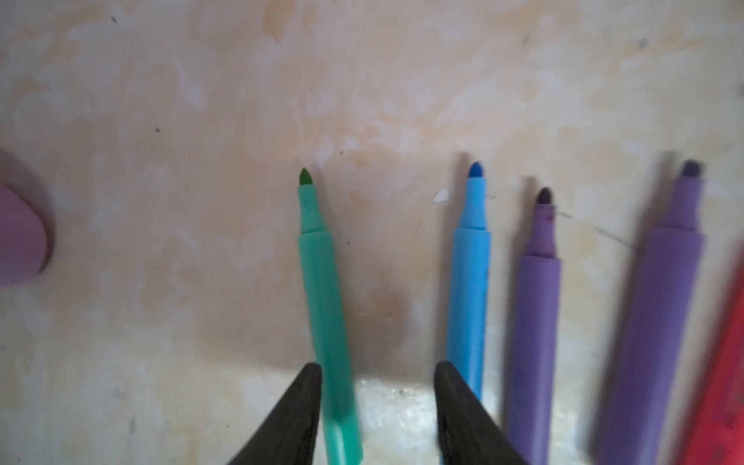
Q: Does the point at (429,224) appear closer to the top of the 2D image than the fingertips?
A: yes
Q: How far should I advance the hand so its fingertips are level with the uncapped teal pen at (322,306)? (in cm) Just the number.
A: 2.2
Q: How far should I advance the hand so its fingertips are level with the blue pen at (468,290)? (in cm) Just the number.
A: 1.9
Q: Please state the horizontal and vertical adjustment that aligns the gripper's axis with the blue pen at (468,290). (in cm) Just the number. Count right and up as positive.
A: (+3.6, +2.2)
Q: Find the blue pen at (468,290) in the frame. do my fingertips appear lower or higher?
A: lower
